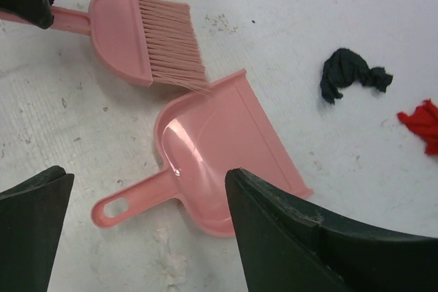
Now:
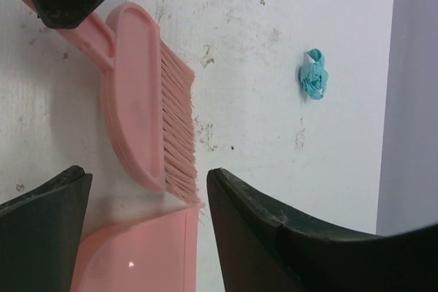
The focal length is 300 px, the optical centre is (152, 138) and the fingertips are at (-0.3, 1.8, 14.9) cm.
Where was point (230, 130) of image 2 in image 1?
[243, 10]
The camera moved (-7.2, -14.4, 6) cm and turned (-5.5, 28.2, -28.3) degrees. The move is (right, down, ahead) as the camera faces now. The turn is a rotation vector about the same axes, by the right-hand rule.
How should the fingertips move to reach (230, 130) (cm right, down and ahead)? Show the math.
Same point in image 1: (243, 10)
Lens distortion: small
With the camera's turn undone = (243, 10) rotated by (5.5, -28.2, 28.3) degrees = (154, 8)
Disparity in y = 8 - 130 = -122 px
Pixels from centre = 8 - 138 = -130 px
Depth = (focal length * move down - pixels from centre * move ahead) / disparity = (300 * (-14.4) - (-130) * 6) / (-122) = (-4320 - (-780)) / (-122) = -3540 / (-122) = 29.0 cm
Right of the camera = (x - centre x) * depth / focal length = (230 - 152) * 29.0 / 300 = 7.5 cm
Down from the camera = (y - centre y) * depth / focal length = (130 - 138) * 29.0 / 300 = -0.8 cm
From the fingertips = (right, down, depth) - fingertips = (7.5, -0.8, 29.0) - (-0.3, 1.8, 14.9) = (7.8, -2.6, 14.1) cm
If I closed now, would that point be between the fingertips? no
